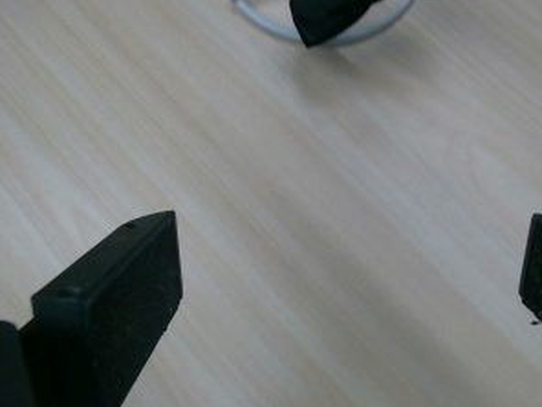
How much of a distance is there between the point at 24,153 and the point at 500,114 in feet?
0.94

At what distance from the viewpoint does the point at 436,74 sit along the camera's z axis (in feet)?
0.79

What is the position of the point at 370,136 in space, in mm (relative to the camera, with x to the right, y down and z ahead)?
(60, -40, 233)

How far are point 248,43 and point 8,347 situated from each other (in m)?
0.23

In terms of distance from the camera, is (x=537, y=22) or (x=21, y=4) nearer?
(x=537, y=22)

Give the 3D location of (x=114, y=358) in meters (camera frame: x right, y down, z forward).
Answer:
(-0.026, 0.026, 0.069)

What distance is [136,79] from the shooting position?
25.6 centimetres

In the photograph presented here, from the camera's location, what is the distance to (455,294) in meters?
0.21

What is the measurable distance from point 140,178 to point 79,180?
35 mm

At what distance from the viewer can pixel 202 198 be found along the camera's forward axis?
0.23 m

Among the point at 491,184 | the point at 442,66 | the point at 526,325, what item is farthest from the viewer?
the point at 442,66

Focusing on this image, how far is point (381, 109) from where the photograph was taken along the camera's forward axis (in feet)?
0.78

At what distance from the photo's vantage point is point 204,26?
26.2cm

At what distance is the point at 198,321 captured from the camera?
216 millimetres

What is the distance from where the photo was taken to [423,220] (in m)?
0.22

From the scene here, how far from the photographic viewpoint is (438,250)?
214 mm

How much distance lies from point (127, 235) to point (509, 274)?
20.6 cm

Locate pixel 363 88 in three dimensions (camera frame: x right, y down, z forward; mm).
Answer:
(57, -71, 241)

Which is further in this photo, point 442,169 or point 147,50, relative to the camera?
point 147,50

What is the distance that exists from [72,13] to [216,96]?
11.5 cm

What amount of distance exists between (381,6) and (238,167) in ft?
0.47

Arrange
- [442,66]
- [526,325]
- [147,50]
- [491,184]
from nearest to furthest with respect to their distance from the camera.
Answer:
[526,325] < [491,184] < [442,66] < [147,50]

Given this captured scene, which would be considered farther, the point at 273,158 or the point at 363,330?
the point at 273,158
